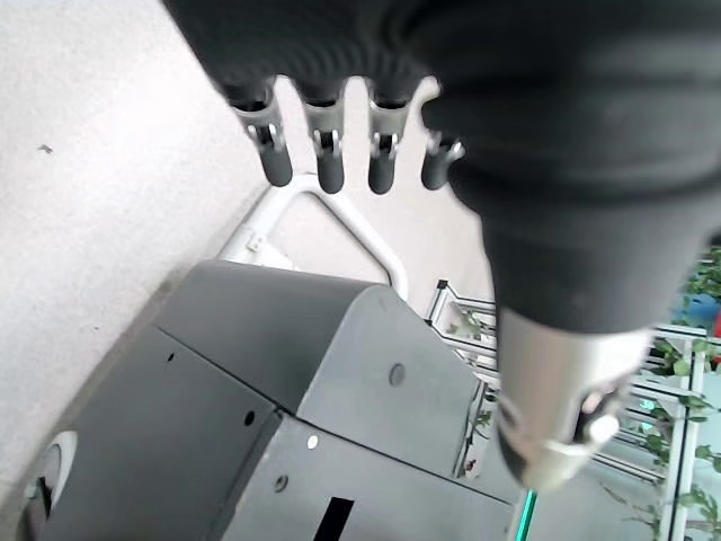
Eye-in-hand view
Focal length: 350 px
**Question:** So how far is the surface at x=28, y=308 from the surface at x=316, y=372?
**Answer:** 47.6 cm

**Question:** Which has the larger distance to the camera, the surface at x=82, y=113 or the surface at x=283, y=40?
**Answer:** the surface at x=82, y=113

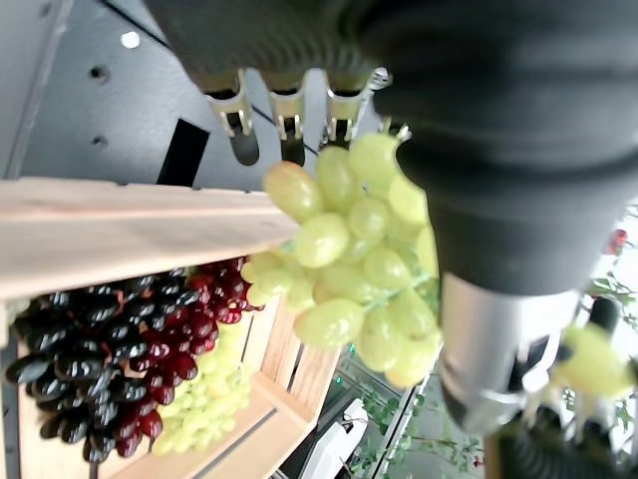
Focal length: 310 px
**Question:** So how far is the surface at x=454, y=379 from the surface at x=135, y=107?
**Answer:** 29.5 cm

**Question:** Which has the larger distance to the camera, the surface at x=19, y=240 or the surface at x=552, y=325?
**Answer:** the surface at x=19, y=240

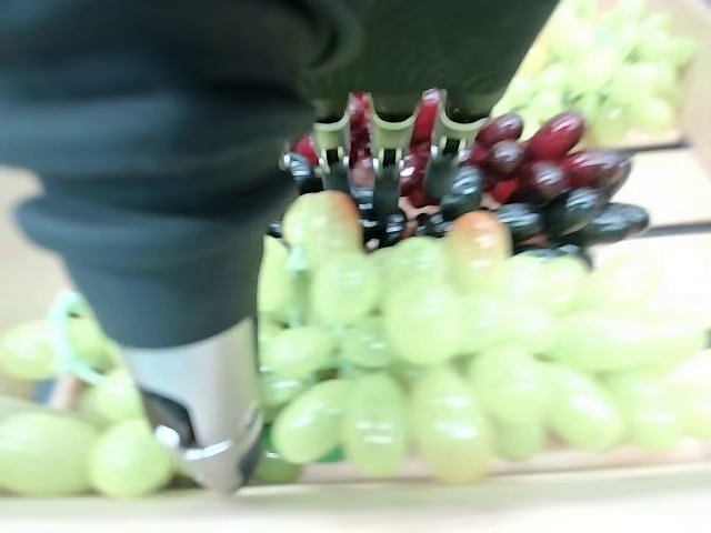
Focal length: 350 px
**Question:** So how far is the surface at x=276, y=385 from the surface at x=686, y=425?
**Answer:** 14.5 cm

**Question:** Which has the larger distance to the camera, the surface at x=426, y=70 or the surface at x=690, y=300?
**Answer:** the surface at x=690, y=300

